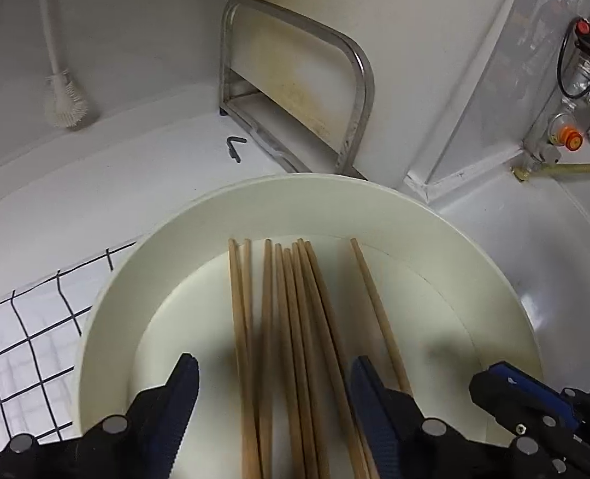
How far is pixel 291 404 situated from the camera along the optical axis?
0.191m

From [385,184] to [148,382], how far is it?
0.738 feet

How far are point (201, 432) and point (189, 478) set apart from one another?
0.031 metres

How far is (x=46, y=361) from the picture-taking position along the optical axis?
0.632 ft

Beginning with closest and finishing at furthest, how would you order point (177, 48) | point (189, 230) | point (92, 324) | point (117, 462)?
1. point (117, 462)
2. point (92, 324)
3. point (189, 230)
4. point (177, 48)

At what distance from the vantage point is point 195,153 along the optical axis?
14.13 inches

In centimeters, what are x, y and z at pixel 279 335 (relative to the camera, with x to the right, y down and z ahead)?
(-1.0, 6.5, 21.9)

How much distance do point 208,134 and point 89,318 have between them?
0.954ft

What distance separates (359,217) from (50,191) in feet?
1.061

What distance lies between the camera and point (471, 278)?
0.235 m

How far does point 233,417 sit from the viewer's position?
182mm

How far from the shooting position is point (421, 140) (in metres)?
0.225

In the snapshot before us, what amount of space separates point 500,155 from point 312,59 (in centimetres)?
32.1

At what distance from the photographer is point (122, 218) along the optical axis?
0.291 m

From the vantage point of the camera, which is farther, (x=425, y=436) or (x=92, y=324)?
(x=92, y=324)

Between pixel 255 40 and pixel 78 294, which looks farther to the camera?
pixel 255 40

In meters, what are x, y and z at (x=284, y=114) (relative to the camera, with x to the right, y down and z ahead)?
(-0.011, -0.152, 0.388)

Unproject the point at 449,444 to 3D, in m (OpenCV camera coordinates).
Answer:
(0.039, 0.048, 0.064)

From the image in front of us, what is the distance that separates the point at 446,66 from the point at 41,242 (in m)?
0.371

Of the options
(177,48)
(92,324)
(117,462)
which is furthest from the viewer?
(177,48)

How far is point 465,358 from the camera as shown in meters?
0.230

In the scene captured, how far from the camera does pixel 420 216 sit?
24.4 cm

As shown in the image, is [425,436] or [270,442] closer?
[425,436]
